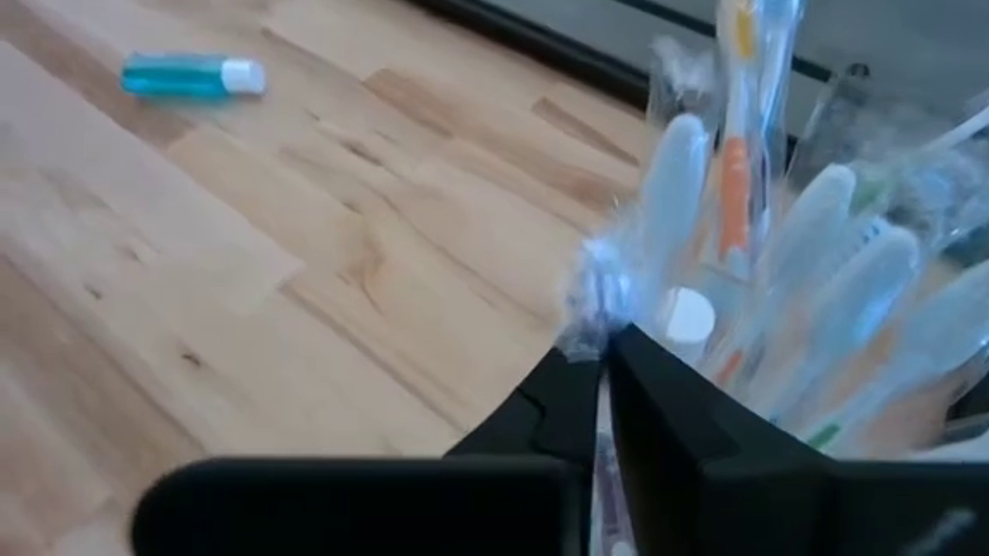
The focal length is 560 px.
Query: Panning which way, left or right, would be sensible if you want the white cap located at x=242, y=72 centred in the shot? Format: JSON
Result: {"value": "left"}
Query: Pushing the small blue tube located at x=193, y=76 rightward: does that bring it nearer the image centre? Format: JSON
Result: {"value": "yes"}
